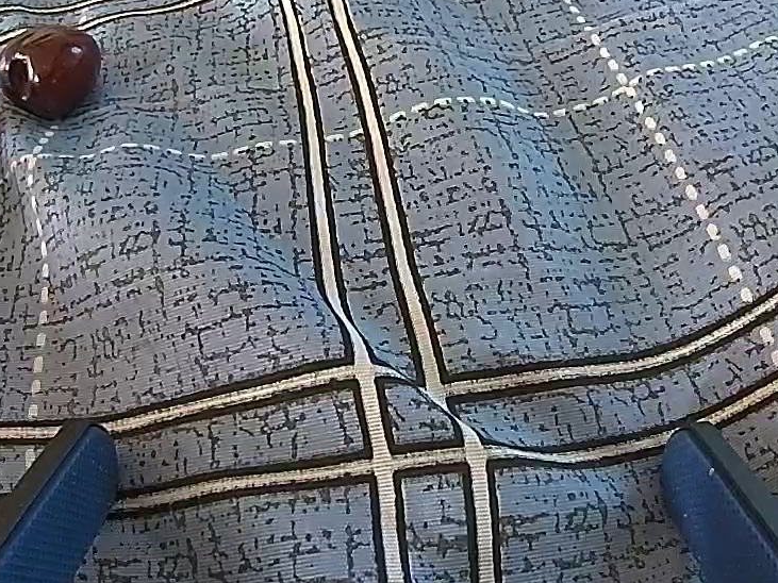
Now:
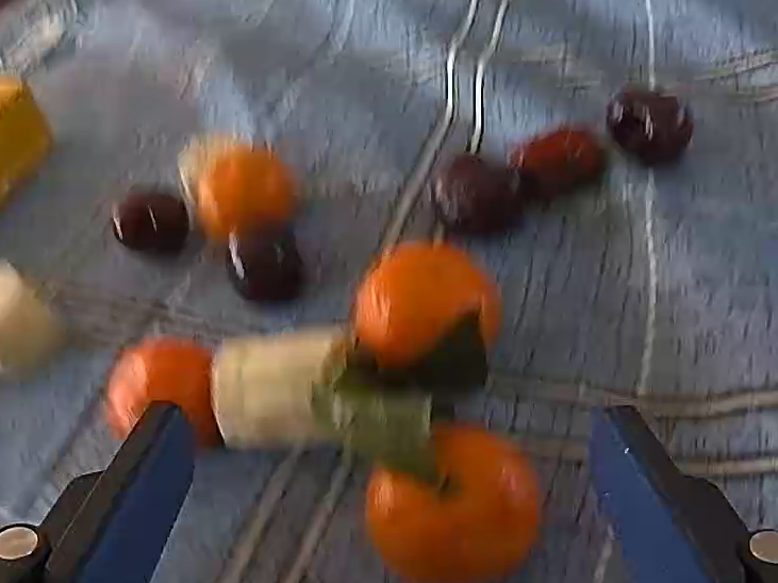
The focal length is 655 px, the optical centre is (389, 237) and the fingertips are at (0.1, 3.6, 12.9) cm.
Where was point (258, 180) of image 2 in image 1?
out of view
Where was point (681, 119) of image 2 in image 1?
[79, 52]
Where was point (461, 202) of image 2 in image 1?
out of view
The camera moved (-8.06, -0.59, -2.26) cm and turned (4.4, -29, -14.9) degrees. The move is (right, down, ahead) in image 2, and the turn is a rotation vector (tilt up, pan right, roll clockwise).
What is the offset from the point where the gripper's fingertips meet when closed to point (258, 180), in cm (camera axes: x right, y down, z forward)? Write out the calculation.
In image 1: out of view, so can't triangulate
Depth by eye ≈ 21.9 cm
Right of the camera ≈ -4.5 cm
Down from the camera ≈ -2.0 cm
From the fingertips = (right, down, depth) - fingertips = (-4.5, -2.0, 21.9) - (0.1, 3.6, 12.9) = (-4.6, -5.6, 9.0) cm
Between the fingers? no
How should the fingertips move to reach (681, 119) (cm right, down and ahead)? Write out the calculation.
In image 1: (79, 52)
Lens distortion: too large to triangulate
Depth by eye ≈ 19.6 cm
Right of the camera ≈ 9.5 cm
Down from the camera ≈ -3.9 cm
From the fingertips = (right, down, depth) - fingertips = (9.5, -3.9, 19.6) - (0.1, 3.6, 12.9) = (9.4, -7.5, 6.7) cm
Between the fingers? no
